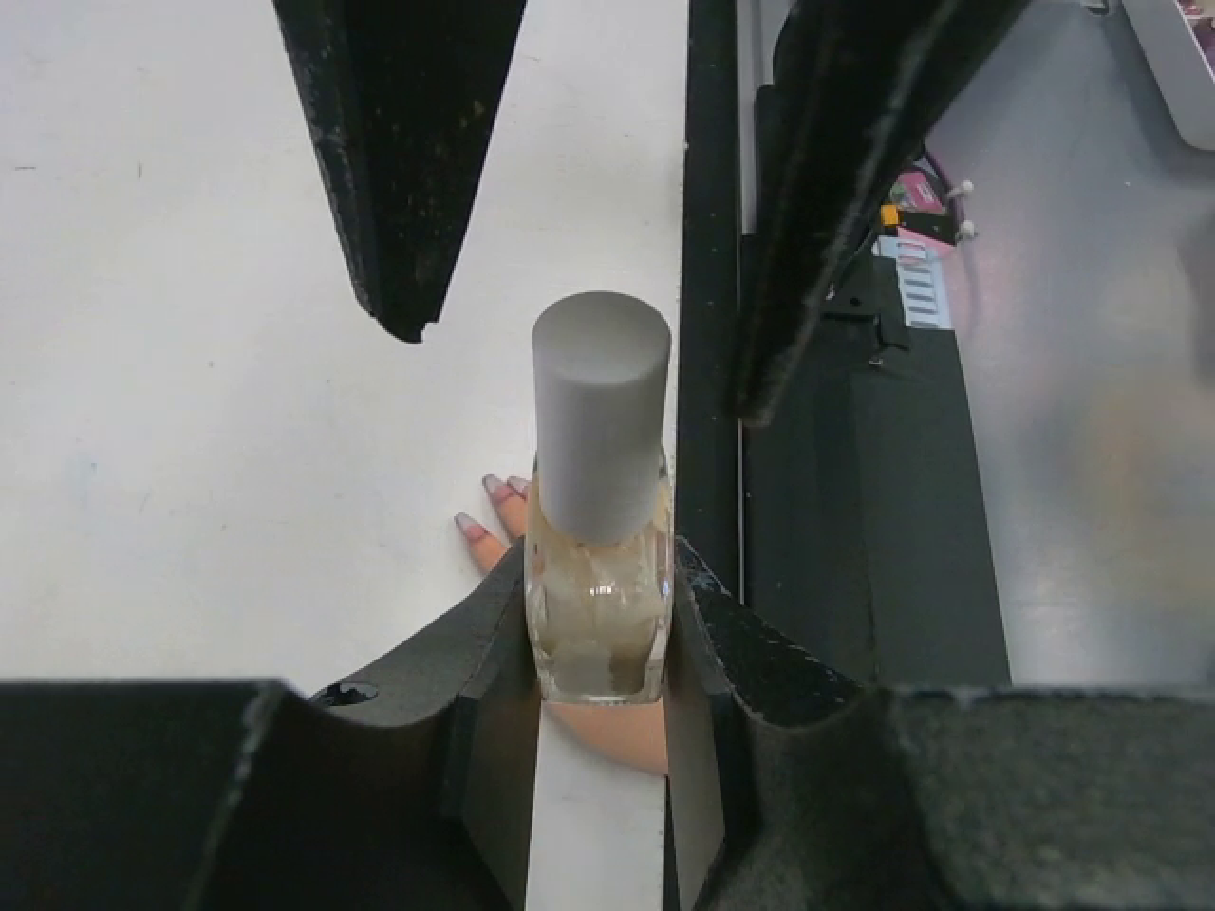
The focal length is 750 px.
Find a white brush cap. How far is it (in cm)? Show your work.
Location: (600, 342)
Opposite edges: (538, 418), (661, 418)
Apparent size = 661 - 538 = 123 px
Real size ≈ 1.5 cm
Distance = focal length · real size / apparent size = 750 · 1.5 / 123 = 9.1 cm
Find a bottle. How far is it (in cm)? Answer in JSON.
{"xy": [600, 558], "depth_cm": 10.7}
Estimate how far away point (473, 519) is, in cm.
37.2
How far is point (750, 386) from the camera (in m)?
0.081
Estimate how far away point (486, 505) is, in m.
0.382
